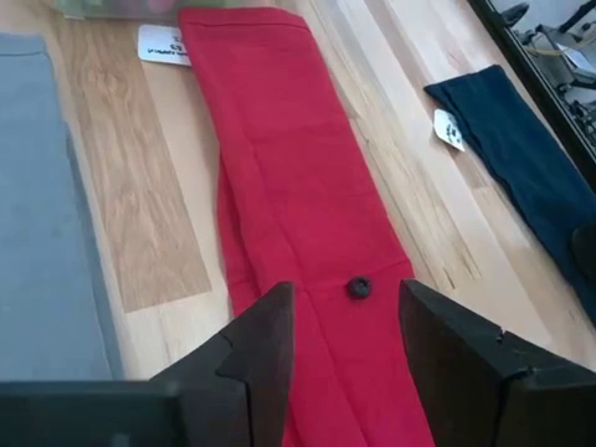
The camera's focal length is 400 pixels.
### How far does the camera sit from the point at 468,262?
32.7 cm

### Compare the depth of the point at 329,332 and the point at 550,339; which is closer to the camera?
The point at 329,332

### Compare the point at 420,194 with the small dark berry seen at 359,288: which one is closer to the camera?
The small dark berry seen at 359,288

